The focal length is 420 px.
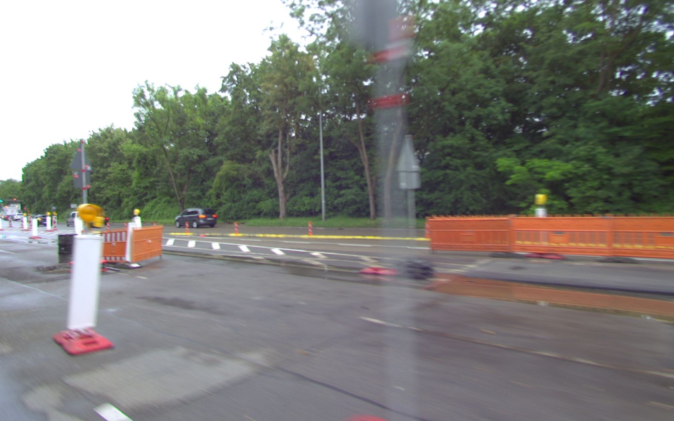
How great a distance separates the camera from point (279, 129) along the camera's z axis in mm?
32967

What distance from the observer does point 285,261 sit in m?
12.5

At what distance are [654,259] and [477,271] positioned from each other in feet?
14.7

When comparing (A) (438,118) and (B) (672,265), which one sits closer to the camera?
(B) (672,265)

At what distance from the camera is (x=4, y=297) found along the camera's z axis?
7.58 m

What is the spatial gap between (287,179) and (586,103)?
791 inches

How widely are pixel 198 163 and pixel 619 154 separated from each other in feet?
117

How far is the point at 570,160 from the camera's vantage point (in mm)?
22194

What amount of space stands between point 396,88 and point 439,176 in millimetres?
23869

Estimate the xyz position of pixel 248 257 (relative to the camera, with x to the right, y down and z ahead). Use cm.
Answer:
(-294, 152, 1370)

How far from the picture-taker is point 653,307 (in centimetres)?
987

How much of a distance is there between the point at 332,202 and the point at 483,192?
11.4m

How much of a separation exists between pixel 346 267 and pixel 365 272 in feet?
4.37

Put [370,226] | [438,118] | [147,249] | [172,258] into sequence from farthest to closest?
[370,226], [438,118], [172,258], [147,249]

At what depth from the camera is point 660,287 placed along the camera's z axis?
293 inches

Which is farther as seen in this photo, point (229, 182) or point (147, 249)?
point (229, 182)

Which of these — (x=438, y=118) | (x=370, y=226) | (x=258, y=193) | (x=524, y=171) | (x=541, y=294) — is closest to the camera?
(x=541, y=294)

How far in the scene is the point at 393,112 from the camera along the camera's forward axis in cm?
212

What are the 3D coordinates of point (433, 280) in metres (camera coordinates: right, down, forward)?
(1.96, 1.39, 8.77)

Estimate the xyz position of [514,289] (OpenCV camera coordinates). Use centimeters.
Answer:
(462, 202, 1138)

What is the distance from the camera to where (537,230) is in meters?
11.2

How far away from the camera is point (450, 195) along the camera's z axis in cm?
2526
